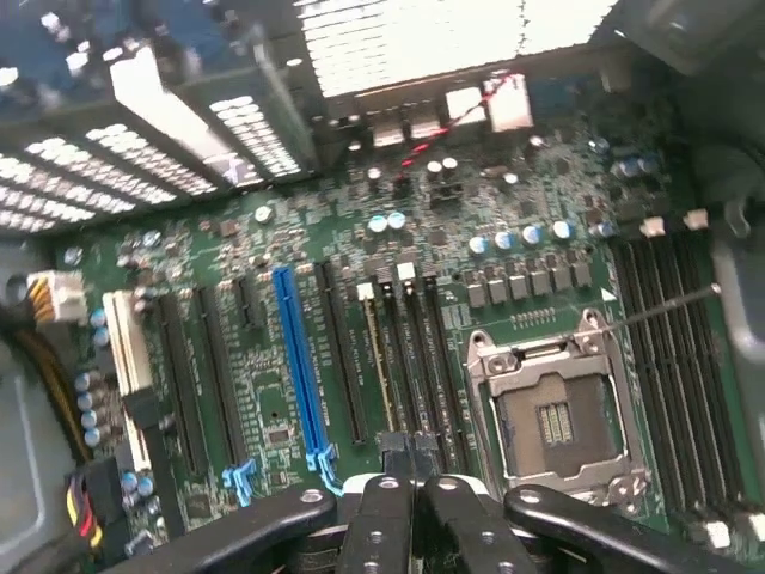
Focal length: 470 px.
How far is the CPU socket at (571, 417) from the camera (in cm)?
22.9
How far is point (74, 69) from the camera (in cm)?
12.6
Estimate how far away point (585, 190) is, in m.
0.233
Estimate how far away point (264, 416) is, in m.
0.235
